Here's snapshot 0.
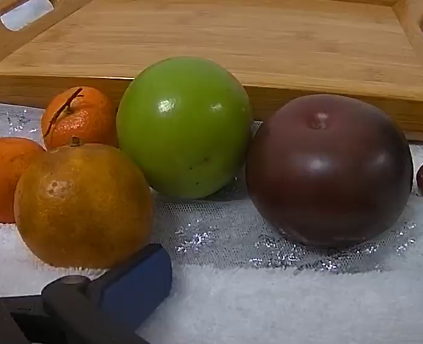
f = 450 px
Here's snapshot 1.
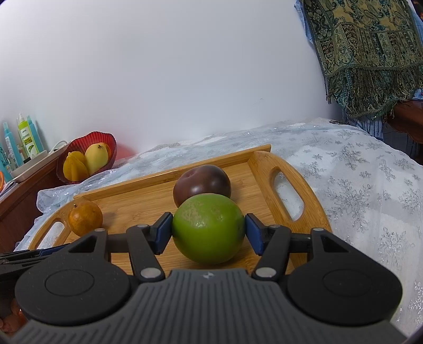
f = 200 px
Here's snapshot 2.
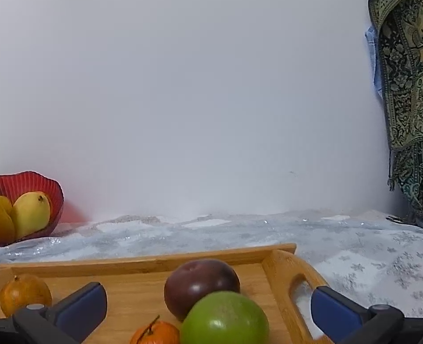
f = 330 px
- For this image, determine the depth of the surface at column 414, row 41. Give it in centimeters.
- Roughly 57.4 cm.
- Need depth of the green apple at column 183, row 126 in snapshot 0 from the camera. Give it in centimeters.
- Roughly 16.9 cm.
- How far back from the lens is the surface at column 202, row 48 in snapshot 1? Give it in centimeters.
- Roughly 51.8 cm.
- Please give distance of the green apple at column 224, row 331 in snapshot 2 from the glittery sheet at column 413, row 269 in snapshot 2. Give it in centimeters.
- Roughly 27.7 cm.
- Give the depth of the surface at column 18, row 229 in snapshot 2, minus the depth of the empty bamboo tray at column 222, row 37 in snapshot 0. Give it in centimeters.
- 18.1 cm.
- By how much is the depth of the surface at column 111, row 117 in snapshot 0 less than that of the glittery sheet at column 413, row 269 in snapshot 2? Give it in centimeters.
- 11.0 cm.
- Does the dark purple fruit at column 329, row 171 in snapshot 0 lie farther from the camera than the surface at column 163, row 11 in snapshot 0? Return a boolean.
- False
